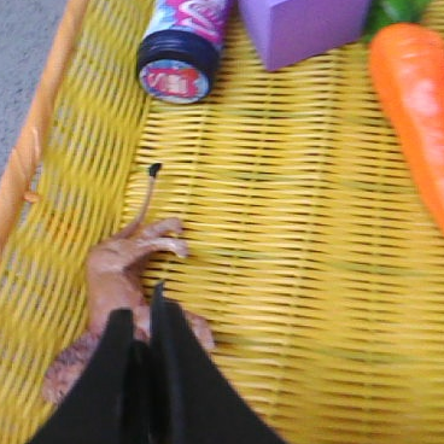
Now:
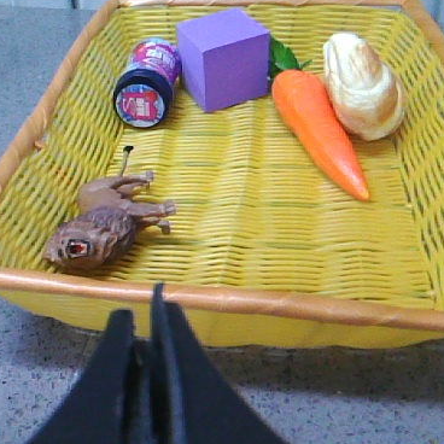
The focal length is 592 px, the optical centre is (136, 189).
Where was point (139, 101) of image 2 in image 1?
[172, 78]
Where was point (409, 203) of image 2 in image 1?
out of view
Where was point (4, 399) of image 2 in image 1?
out of view
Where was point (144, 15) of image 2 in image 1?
out of view
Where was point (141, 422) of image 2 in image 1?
on the gripper
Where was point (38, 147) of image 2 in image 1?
[28, 202]
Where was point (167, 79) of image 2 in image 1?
[213, 40]
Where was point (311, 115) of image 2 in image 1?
[425, 124]
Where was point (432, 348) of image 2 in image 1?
out of view
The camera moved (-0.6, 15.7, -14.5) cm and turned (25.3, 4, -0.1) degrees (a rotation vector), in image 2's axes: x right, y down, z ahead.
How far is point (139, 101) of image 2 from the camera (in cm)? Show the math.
Same point in image 1: (172, 78)
Lens distortion: small
Corrected for the turn = (172, 78) rotated by (-25.3, -4, 0.1) degrees = (130, 344)
Disparity in y = 344 − 101 = 243 px
Pixels from centre = 344 − 189 = 155 px
Depth = (focal length × move down − pixels from centre × move ahead) / disparity = (592 × 15.7 − 155 × (-14.5)) / 243 = (9294.4 − (-2247.5)) / 243 = 11541.9 / 243 = 47.5 cm
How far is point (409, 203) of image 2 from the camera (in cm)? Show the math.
Same point in image 1: out of view, so can't triangulate
Depth ≈ 39.8 cm
